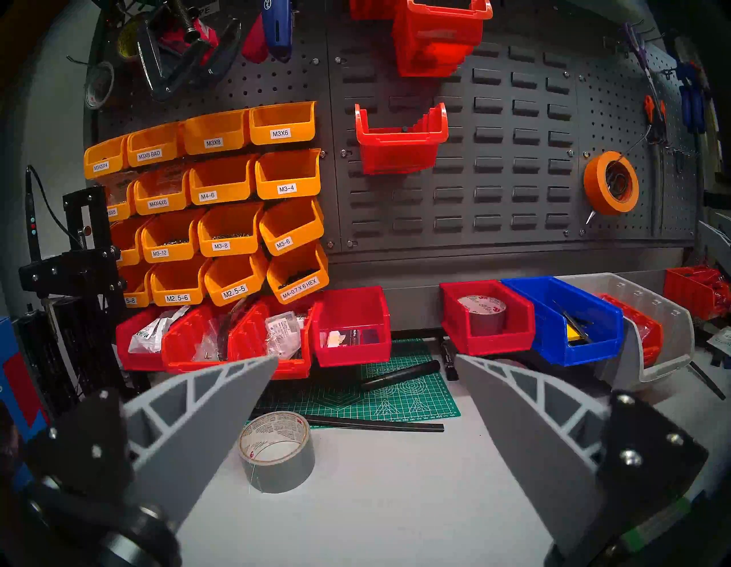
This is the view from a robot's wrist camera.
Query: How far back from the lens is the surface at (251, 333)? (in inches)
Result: Approx. 15.2 in.
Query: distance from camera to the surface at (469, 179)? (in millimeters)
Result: Approx. 468 mm.
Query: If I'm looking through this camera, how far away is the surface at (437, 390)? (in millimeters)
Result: Approx. 454 mm.
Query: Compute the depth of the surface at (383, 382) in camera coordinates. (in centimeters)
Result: Approx. 46.6 cm.
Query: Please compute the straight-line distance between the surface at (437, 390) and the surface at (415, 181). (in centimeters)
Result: Approx. 35.6 cm.
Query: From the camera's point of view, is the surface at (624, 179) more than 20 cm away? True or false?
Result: True.
